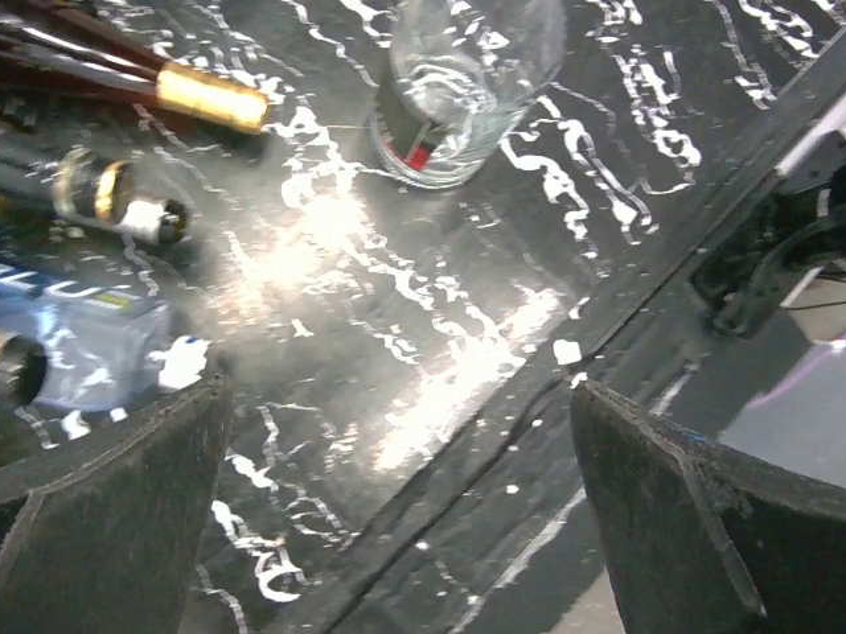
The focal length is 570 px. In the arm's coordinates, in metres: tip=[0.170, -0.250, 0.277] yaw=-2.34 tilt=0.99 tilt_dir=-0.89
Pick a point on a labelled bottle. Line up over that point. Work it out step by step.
Labelled bottle: pixel (102, 326)
Spot straight below the gripper: (337, 383)
Offset right in the picture ≈ -0.130 m
Offset up in the picture ≈ 0.030 m
Picture right, in the arm's axes = (cos(yaw), sin(yaw)) = (cos(-2.34), sin(-2.34)) = (-0.696, -0.718)
Picture up, in the arm's axes = (-sin(yaw), cos(yaw)) = (0.718, -0.696)
Move = offset right × picture right + offset up × picture up = -0.130 × (-0.696, -0.718) + 0.030 × (0.718, -0.696) = (0.112, 0.072) m
New position = tip + move = (0.170, -0.250) + (0.112, 0.072) = (0.282, -0.178) m
Length of the move = √(0.112² + 0.072²) = 0.133 m
Lined up to begin with (within 0.02 m)? 0.133 ≥ 0.02, so no
